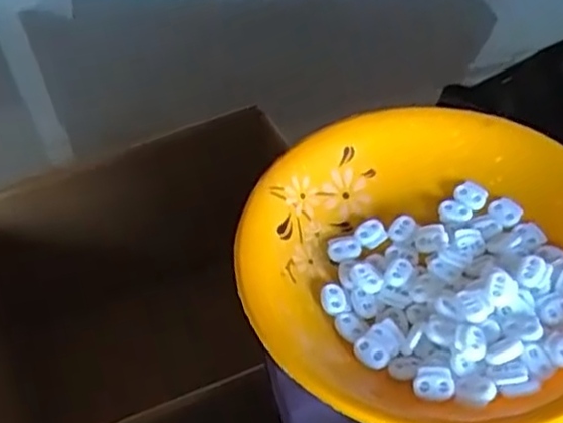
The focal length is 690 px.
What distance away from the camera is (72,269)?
115.5cm

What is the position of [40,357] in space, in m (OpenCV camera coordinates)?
(-0.431, 0.262, 1.259)

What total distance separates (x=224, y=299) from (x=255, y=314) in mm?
900

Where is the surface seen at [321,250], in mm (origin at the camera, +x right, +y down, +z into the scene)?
(27, 26, 461)

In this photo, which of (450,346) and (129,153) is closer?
(450,346)

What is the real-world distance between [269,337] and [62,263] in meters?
0.829

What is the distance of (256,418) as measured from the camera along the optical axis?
0.649 meters

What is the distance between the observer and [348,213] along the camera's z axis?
480mm

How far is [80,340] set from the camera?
4.159ft

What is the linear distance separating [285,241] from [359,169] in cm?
8.6

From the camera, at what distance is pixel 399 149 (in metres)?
0.504

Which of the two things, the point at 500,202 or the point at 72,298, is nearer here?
the point at 500,202

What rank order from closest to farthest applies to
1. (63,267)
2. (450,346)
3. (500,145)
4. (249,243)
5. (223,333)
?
(450,346)
(249,243)
(500,145)
(63,267)
(223,333)

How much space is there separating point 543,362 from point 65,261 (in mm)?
907

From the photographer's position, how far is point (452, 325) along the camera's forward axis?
0.396 meters

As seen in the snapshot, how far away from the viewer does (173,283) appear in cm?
123.5

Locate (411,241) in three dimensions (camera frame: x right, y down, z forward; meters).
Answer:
(0.087, 0.020, 0.459)

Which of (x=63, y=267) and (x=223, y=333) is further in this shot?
(x=223, y=333)

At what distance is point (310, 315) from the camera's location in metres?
0.422

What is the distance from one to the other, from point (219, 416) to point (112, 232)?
20.62 inches

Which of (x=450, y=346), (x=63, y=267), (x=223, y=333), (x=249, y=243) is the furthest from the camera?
(x=223, y=333)

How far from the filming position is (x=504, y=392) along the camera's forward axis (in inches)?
14.37

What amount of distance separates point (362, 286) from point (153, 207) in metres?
0.679
